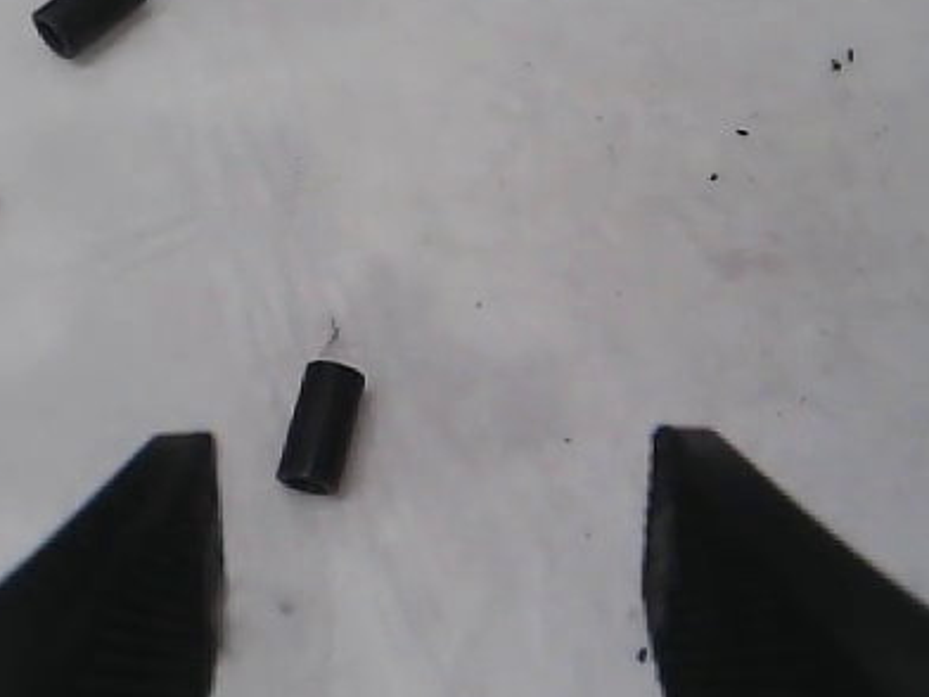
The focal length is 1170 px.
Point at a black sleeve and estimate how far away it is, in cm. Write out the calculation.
Pixel: (325, 425)
Edges: (305, 491), (340, 363)
Apparent size = √((340 - 305)² + (491 - 363)²) = 133 px
Actual size ≈ 3.6 cm
Depth = focal length × actual size / apparent size = 1170 × 3.6 / 133 = 31.7 cm
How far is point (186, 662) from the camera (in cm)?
10.3
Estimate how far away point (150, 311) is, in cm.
33.9
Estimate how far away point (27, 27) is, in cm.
37.2
